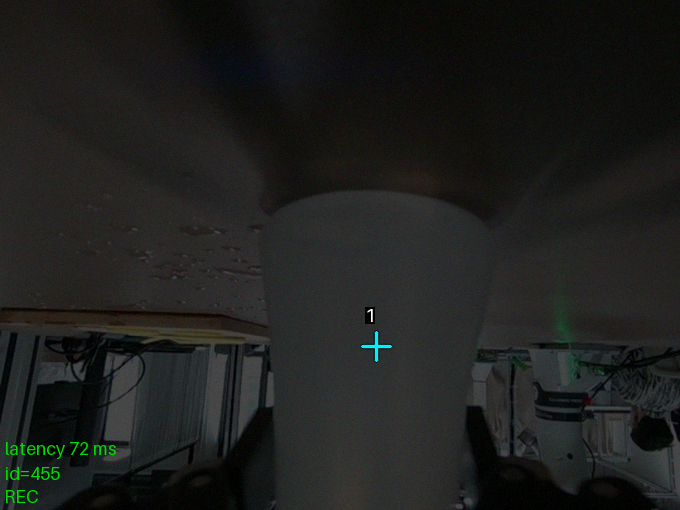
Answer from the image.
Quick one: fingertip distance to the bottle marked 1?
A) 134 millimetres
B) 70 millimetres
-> B
